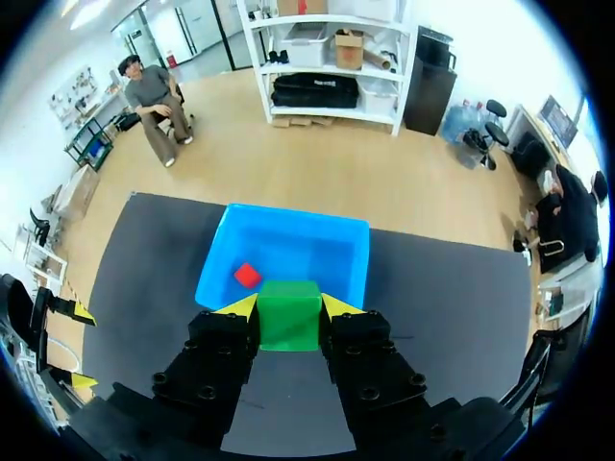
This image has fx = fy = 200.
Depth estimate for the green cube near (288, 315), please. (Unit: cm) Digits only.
9.7
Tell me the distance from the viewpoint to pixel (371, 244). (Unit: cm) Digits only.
33.9
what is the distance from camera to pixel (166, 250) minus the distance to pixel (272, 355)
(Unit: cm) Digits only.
10.4
